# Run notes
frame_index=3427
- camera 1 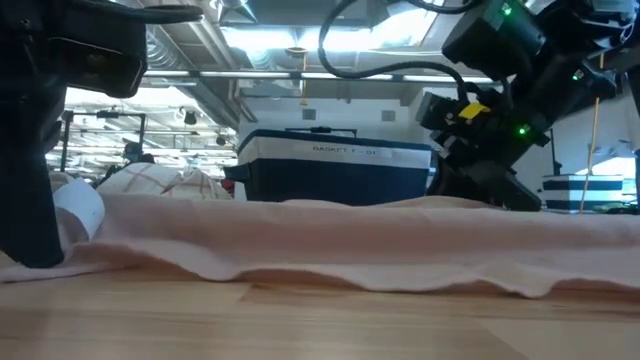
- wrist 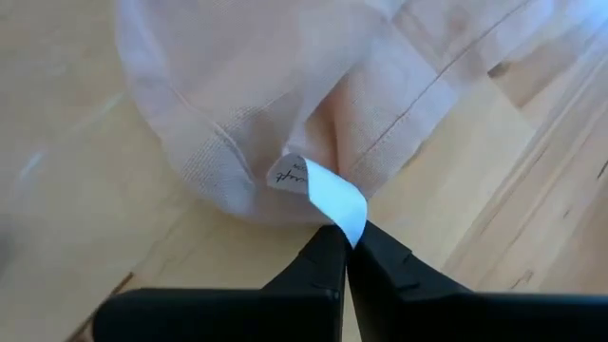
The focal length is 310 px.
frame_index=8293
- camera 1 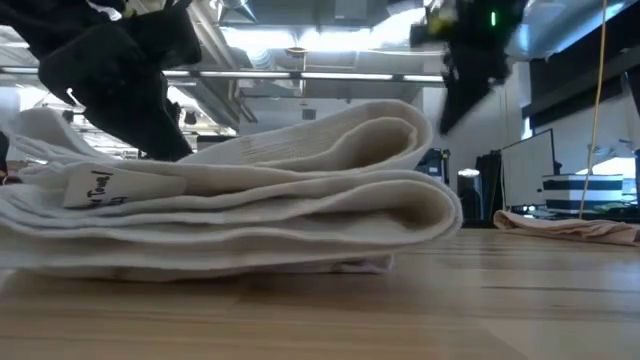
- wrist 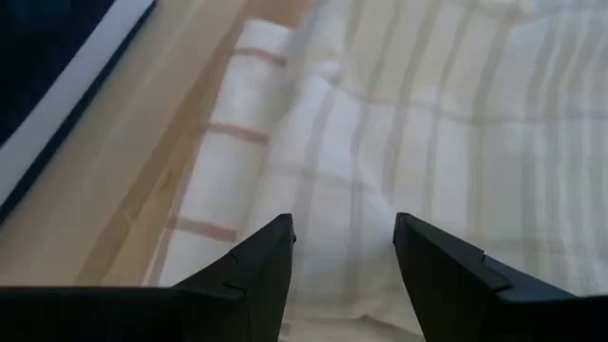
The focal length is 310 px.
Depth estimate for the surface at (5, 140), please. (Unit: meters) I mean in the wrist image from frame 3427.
0.090

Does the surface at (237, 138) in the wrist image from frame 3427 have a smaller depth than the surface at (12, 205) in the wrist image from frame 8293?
yes

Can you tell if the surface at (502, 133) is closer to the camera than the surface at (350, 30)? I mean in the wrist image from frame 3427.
no

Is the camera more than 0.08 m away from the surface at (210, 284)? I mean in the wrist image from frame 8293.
no

